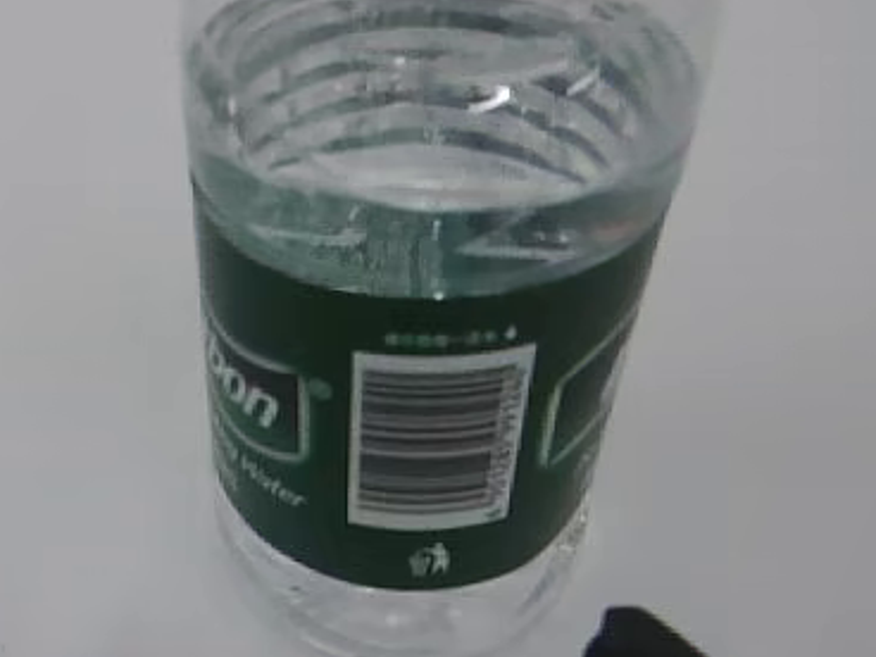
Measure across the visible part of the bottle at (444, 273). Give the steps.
Actual size: about 5.5 cm
Edges: (198, 273), (648, 273)
Apparent size = 648 - 198 = 450 px
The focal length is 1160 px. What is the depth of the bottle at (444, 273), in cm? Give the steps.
Distance from the camera = focal length * actual size / apparent size = 1160 * 5.5 / 450 = 14.2 cm
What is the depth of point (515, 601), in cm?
17.5
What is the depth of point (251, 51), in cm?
12.7
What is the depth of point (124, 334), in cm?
24.3
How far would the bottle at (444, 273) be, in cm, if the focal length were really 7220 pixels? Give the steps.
Distance from the camera = focal length * actual size / apparent size = 7220 * 5.5 / 450 = 88.2 cm
